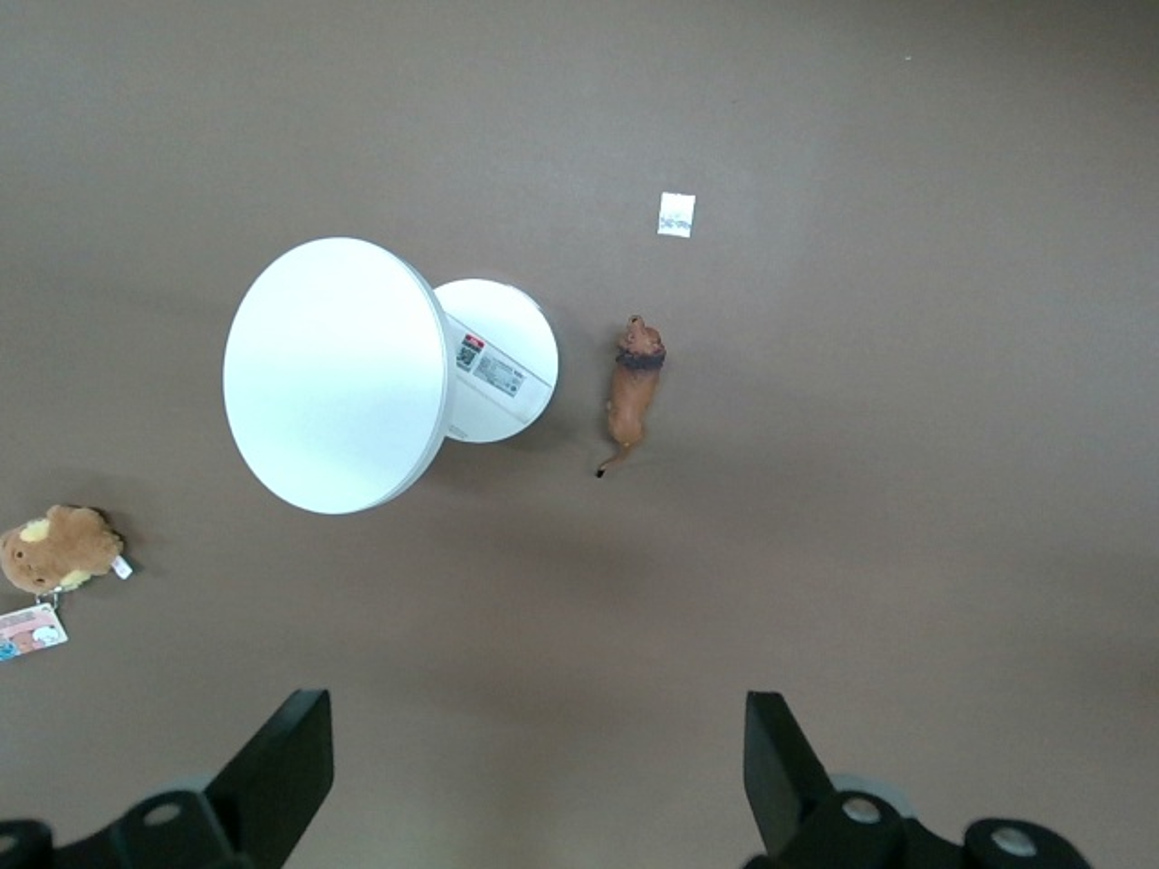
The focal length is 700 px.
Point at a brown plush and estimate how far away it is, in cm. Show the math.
Location: (55, 553)
Edge pixels: (43, 517), (77, 585)
Apparent size = √((77 - 43)² + (585 - 517)²) = 76 px
True size ≈ 5.8 cm
Depth = focal length · true size / apparent size = 700 · 5.8 / 76 = 53.4 cm
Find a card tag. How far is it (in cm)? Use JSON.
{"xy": [33, 629], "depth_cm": 57.9}
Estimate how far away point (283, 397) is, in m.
0.296
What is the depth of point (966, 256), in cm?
51.9
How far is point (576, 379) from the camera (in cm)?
53.8
